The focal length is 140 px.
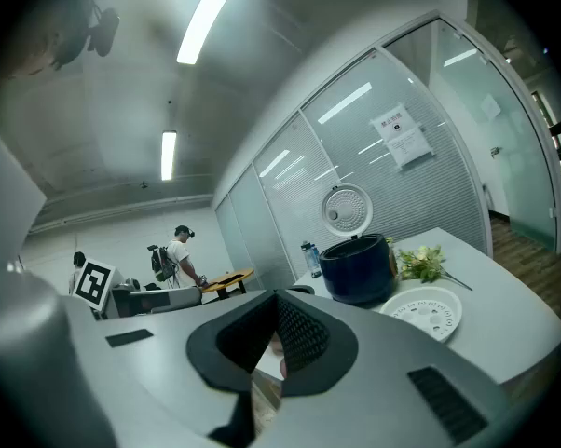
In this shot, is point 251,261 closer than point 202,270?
Yes

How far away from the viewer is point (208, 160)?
9.800 ft

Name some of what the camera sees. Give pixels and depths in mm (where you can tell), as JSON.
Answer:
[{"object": "white perforated round steamer tray", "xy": [423, 312]}, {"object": "dark blue round rice cooker", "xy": [356, 271], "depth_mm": 413}]

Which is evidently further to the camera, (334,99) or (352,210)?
(334,99)

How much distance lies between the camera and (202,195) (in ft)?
11.162

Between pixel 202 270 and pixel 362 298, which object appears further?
pixel 202 270

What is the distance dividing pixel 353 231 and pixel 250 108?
8.003 feet

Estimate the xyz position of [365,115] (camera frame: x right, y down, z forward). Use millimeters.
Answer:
(771, -966, 958)

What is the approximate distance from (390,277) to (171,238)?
400.6cm

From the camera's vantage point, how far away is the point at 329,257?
0.610 metres

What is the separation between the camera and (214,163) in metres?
3.023

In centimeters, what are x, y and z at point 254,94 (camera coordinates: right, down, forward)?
(-38.9, -206.1, 173.1)

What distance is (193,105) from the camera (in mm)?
1646

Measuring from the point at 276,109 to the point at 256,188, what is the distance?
3.970 ft

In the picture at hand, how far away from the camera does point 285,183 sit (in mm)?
1783

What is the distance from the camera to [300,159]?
154.8cm

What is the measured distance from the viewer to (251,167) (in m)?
2.198

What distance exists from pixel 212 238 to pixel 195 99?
3109 millimetres
